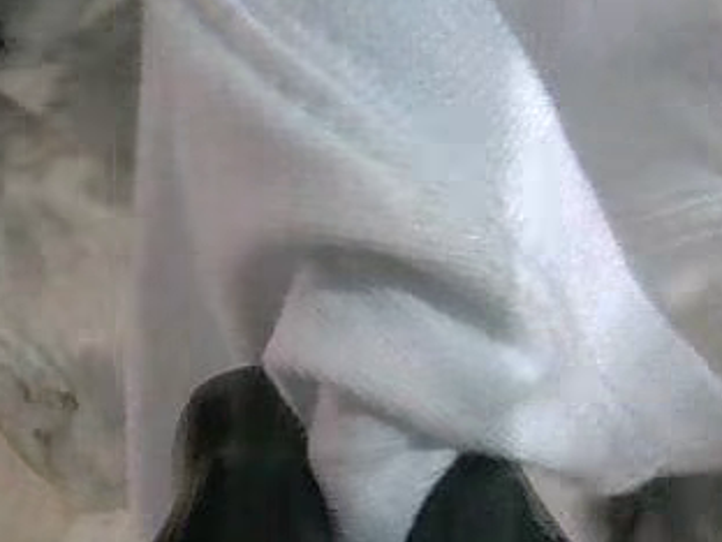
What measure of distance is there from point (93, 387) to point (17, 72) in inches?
16.26

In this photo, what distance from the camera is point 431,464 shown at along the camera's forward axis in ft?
0.226

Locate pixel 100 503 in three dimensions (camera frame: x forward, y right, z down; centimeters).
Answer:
(86.4, -25.2, 22.4)

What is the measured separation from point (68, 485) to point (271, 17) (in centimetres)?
88.2

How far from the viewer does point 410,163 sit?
0.073m

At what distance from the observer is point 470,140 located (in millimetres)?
75

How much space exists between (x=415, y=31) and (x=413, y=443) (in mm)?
31

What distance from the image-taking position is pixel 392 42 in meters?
0.074

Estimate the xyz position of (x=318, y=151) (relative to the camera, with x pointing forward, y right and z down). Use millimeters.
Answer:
(74, -4, -9)

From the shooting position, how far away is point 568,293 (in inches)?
3.23

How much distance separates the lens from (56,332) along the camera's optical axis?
94.3 centimetres

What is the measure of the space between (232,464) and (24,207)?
3.330 feet

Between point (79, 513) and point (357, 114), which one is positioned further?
point (79, 513)

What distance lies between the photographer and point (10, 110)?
1.068 metres

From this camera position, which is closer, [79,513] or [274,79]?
[274,79]

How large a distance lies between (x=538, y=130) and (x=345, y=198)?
0.060 feet

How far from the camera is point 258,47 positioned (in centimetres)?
7.8

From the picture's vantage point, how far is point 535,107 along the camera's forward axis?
0.264ft

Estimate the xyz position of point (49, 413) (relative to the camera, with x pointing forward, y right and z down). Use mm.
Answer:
(914, -317, 144)
